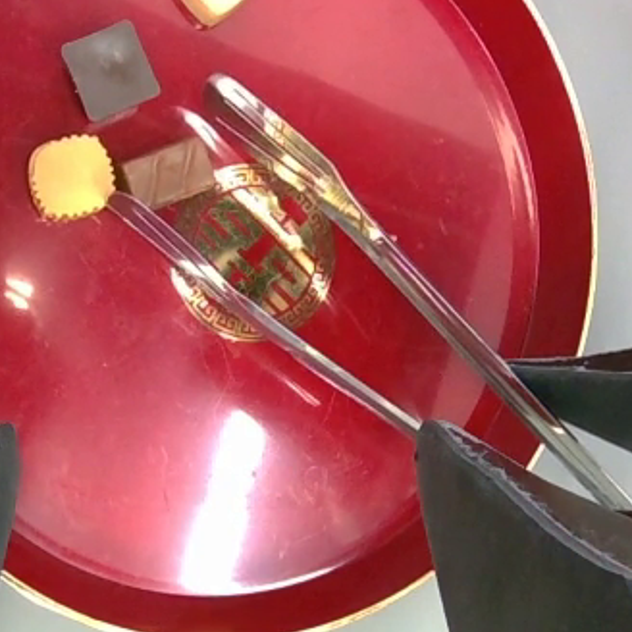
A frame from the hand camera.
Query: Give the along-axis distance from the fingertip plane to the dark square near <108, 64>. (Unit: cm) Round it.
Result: 16 cm
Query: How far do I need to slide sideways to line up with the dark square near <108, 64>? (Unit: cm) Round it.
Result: left by 4 cm
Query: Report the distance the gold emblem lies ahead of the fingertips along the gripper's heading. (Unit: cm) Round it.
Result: 14 cm
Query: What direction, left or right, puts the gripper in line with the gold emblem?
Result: right
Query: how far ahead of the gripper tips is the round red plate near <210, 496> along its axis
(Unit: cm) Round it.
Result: 7 cm
